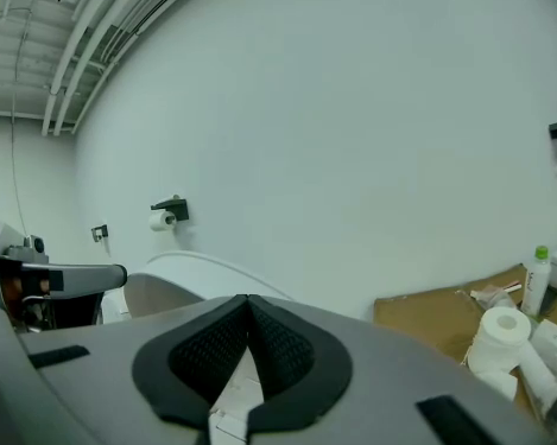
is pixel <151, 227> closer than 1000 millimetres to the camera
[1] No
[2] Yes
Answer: [2] Yes
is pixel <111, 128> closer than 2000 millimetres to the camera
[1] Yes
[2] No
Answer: [1] Yes
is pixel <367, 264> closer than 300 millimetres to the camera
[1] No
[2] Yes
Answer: [1] No
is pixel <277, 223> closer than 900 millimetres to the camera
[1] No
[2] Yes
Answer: [2] Yes
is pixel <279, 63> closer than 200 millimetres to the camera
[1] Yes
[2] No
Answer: [2] No
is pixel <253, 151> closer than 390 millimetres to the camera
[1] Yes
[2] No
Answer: [2] No
